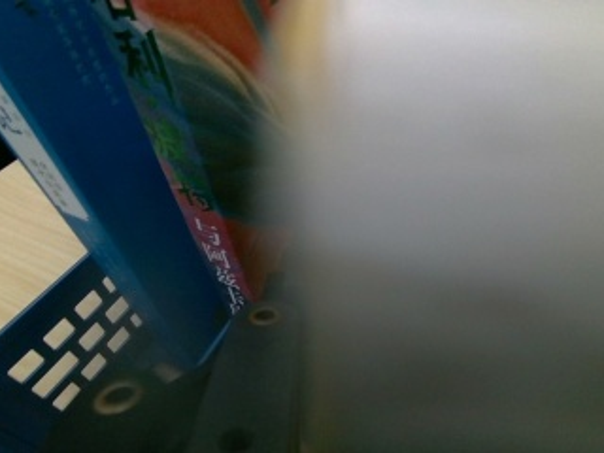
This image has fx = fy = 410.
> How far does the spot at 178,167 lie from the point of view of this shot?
about 10.1cm
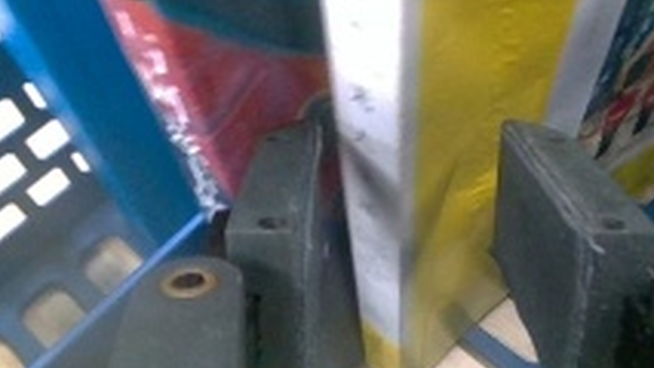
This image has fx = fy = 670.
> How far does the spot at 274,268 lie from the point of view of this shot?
about 7.3cm
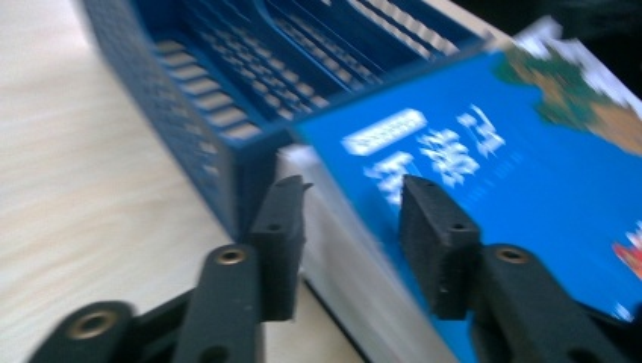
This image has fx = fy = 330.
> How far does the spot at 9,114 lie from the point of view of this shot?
about 24.6cm
